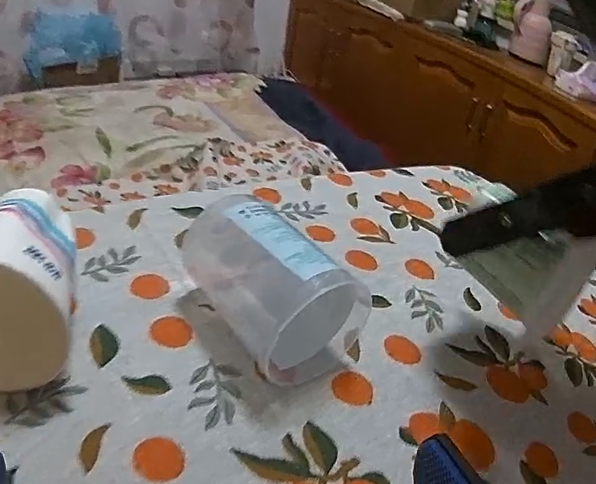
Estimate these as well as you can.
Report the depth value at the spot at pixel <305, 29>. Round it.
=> 7 ft
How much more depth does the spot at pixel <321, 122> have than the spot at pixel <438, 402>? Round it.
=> 3 ft
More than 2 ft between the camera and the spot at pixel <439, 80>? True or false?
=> true
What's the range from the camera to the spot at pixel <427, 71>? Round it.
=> 5 ft
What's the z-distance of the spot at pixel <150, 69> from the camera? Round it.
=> 6 ft
